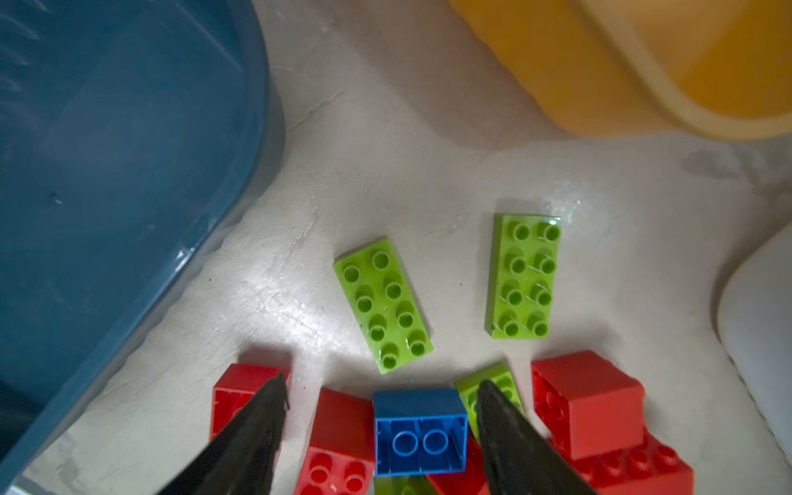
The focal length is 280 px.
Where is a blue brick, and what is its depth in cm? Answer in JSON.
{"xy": [419, 418], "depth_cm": 14.1}
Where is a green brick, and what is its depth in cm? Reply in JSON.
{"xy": [369, 274], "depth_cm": 14.2}
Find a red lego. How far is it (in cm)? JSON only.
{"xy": [339, 463], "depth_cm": 12.8}
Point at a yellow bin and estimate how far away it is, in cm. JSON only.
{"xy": [623, 67], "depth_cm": 8.4}
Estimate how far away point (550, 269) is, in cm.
14.7
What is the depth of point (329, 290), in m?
0.152
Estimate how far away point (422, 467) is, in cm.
14.1
